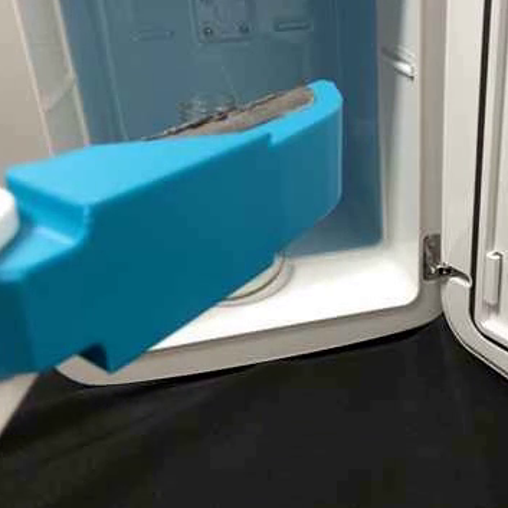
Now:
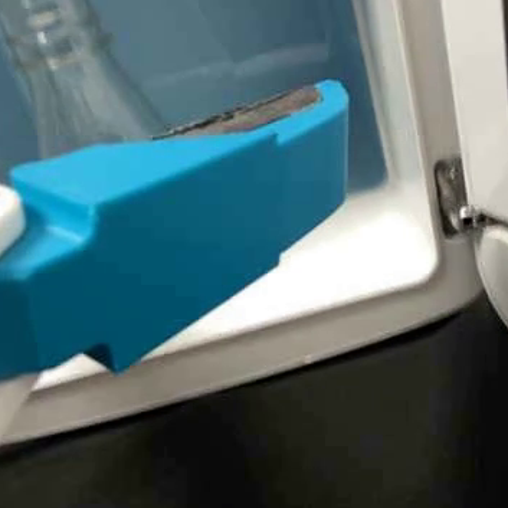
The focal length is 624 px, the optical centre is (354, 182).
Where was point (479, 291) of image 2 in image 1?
[440, 313]
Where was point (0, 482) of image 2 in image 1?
[142, 405]
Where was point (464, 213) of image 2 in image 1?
[439, 265]
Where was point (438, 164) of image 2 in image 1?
[425, 237]
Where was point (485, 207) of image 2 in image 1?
[451, 264]
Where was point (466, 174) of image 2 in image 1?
[443, 245]
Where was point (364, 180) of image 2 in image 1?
[366, 239]
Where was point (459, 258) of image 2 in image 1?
[431, 293]
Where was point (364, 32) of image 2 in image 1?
[384, 150]
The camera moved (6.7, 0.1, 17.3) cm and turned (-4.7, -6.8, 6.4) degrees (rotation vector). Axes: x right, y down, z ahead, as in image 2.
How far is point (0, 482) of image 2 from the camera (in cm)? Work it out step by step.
Same point in image 1: (142, 405)
Lens distortion: too large to triangulate
Depth by eye ≈ 24.6 cm
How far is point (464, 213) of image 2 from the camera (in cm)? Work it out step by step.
Same point in image 1: (439, 265)
Lens distortion: small
Without the rotation = (439, 265) rotated by (4.7, 6.8, -6.4) degrees = (521, 200)
Parallax in x = 521 - 464 = 57 px
Pixels from centre = 521 - 354 = 167 px
Depth = (focal length × move right - pixels from centre × move ahead) / parallax = (624 × 6.7 - 167 × 17.3) / 57 = (4180.8 - 2889.1) / 57 = 1291.7 / 57 = 22.7 cm
